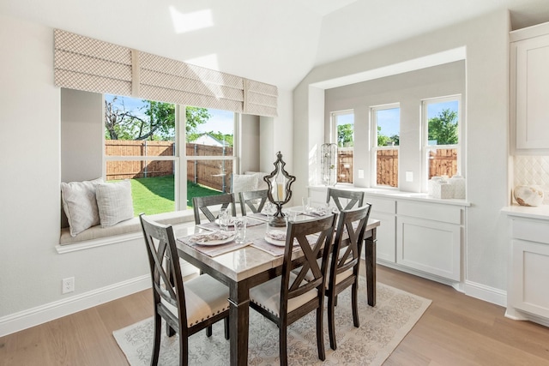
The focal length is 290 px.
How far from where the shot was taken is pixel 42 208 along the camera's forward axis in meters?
2.40

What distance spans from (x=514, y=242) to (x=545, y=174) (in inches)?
35.6

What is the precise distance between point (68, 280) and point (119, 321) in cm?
59

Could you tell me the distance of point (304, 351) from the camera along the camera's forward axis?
2033mm

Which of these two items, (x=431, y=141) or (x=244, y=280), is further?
(x=431, y=141)

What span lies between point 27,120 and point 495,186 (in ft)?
13.3

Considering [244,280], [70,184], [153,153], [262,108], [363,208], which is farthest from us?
[262,108]

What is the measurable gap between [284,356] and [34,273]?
213 cm

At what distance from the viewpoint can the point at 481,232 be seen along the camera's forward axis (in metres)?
2.77

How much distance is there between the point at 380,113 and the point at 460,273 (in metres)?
2.24

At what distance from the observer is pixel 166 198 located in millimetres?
3602

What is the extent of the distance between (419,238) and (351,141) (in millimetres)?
1776

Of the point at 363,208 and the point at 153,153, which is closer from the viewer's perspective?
the point at 363,208

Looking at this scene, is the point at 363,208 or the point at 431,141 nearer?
the point at 363,208

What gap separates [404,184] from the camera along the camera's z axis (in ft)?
12.4

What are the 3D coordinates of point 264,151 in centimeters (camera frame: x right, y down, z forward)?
(-15, -49, 448)

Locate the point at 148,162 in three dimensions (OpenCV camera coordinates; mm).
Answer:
(-1469, -241, 3379)

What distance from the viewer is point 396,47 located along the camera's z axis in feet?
11.0

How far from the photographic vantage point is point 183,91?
3207 millimetres

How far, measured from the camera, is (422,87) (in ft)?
11.6

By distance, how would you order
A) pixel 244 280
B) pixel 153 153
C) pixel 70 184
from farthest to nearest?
1. pixel 153 153
2. pixel 70 184
3. pixel 244 280

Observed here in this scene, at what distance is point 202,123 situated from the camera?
12.6 feet

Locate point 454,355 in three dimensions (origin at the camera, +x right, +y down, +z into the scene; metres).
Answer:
(1.25, 1.20, 2.01)
